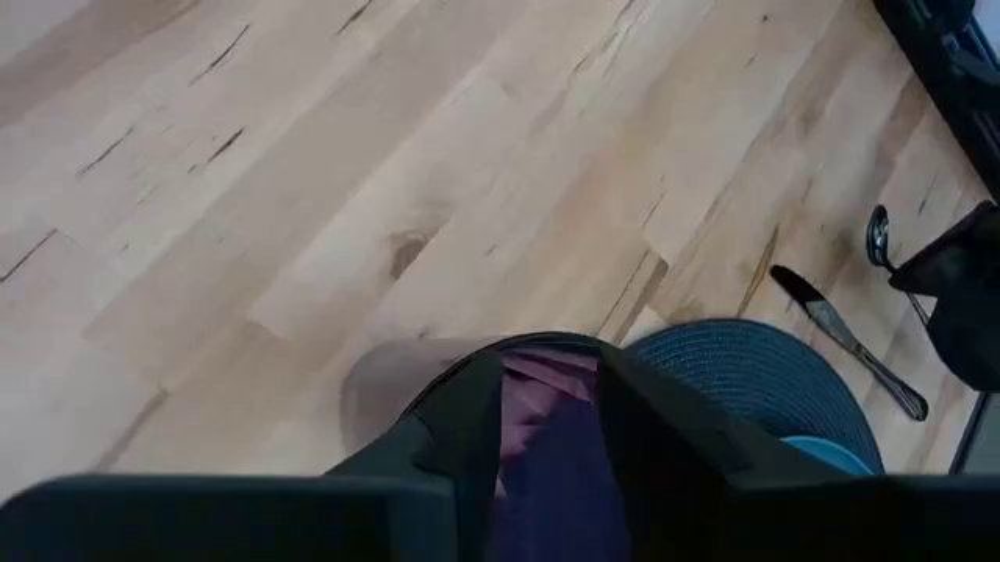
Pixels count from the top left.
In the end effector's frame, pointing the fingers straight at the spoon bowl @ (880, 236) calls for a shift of 31cm to the right and 5cm down.
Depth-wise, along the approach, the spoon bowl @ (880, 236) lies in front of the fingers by 32cm.
